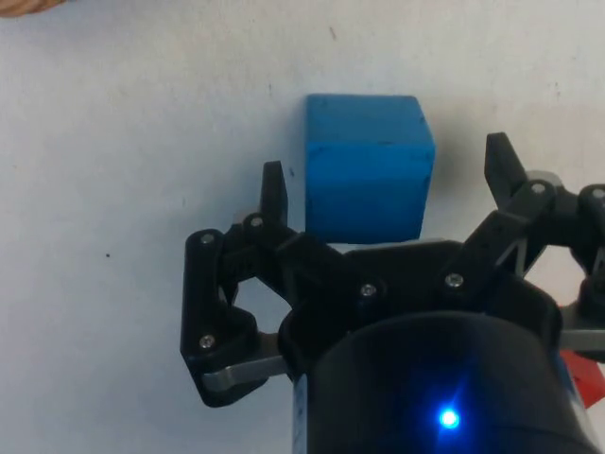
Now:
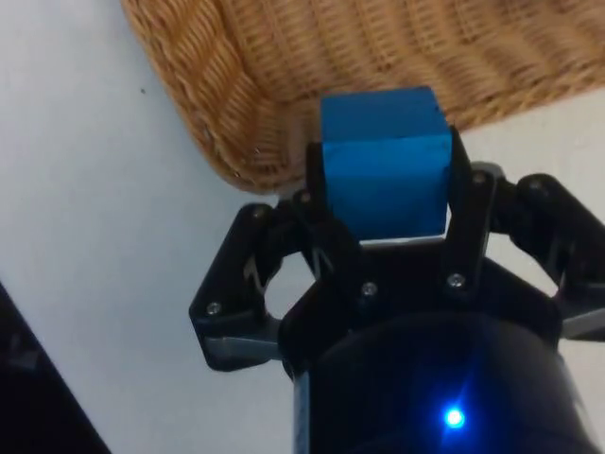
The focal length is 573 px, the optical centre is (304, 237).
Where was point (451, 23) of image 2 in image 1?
out of view
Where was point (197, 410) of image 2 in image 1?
[93, 406]
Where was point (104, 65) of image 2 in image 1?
out of view
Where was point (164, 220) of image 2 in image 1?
out of view
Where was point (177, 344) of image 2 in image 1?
[37, 318]
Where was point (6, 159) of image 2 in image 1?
out of view
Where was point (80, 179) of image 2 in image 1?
out of view
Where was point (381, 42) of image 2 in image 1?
out of view
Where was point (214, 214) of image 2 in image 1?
[26, 105]
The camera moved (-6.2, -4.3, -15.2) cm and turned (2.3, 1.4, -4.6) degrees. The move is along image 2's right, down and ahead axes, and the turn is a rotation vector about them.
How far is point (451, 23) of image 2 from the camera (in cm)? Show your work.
In image 1: out of view, so can't triangulate
Depth: about 32.2 cm
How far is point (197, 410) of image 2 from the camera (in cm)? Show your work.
In image 1: (93, 406)
Lens distortion: small
Without the rotation = (93, 406) rotated by (-2.3, -1.4, 4.6) degrees = (60, 415)
Shift in x = 60 - 197 = -137 px
Pixels from centre = 60 - 304 = -244 px
Depth = (focal length * move right - pixels from centre * move ahead) / shift = (573 * (-6.2) - (-244) * (-15.2)) / (-137) = (-3552.6 - 3708.8) / (-137) = -7261.4 / (-137) = 53.0 cm
